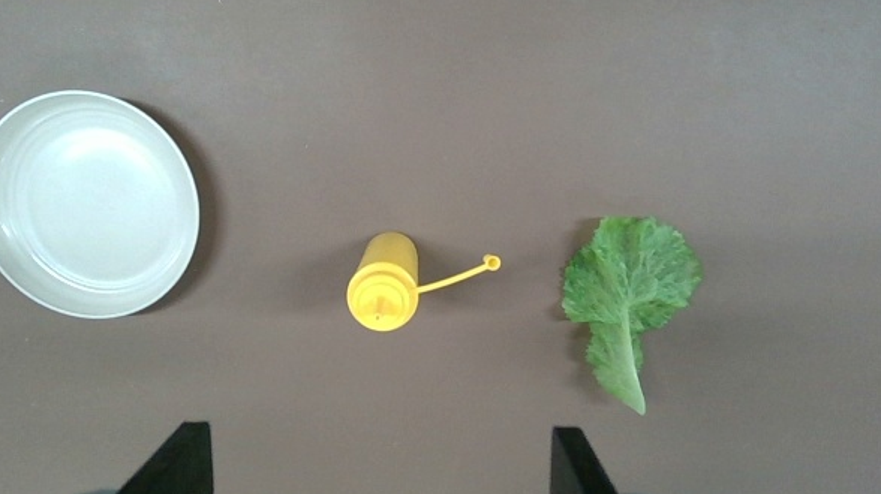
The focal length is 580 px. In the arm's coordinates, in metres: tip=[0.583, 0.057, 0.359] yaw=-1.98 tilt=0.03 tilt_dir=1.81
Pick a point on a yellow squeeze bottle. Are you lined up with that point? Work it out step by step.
Yellow squeeze bottle: pixel (382, 289)
Spot straight below the gripper: (419, 241)
Error right in the picture ~ -0.020 m
Error up in the picture ~ -0.009 m
Picture right, in the arm's axes = (cos(yaw), sin(yaw)) = (cos(-1.98), sin(-1.98)) = (-0.398, -0.917)
Picture up, in the arm's axes = (-sin(yaw), cos(yaw)) = (0.917, -0.398)
Move = error right * picture right + error up * picture up = -0.020 * (-0.398, -0.917) + (-0.009) * (0.917, -0.398) = (0.000, 0.022) m
New position = tip + move = (0.583, 0.057) + (0.000, 0.022) = (0.583, 0.079) m
Distance to move = sqrt(0.000**2 + 0.022**2) = 0.022 m
Lined up (within 0.02 m)? 0.022 >= 0.02, so no
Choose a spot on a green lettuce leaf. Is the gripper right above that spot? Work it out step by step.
Green lettuce leaf: pixel (636, 274)
Spot straight below the gripper: (419, 241)
Error right in the picture ~ 0.189 m
Error up in the picture ~ -0.029 m
Picture right, in the arm's axes = (cos(yaw), sin(yaw)) = (cos(-1.98), sin(-1.98)) = (-0.398, -0.917)
Picture up, in the arm's axes = (-sin(yaw), cos(yaw)) = (0.917, -0.398)
Move = error right * picture right + error up * picture up = 0.189 * (-0.398, -0.917) + (-0.029) * (0.917, -0.398) = (-0.102, -0.162) m
New position = tip + move = (0.583, 0.057) + (-0.102, -0.162) = (0.481, -0.105) m
Distance to move = sqrt((-0.102)**2 + (-0.162)**2) = 0.191 m
Lined up (within 0.02 m)? 0.191 >= 0.02, so no
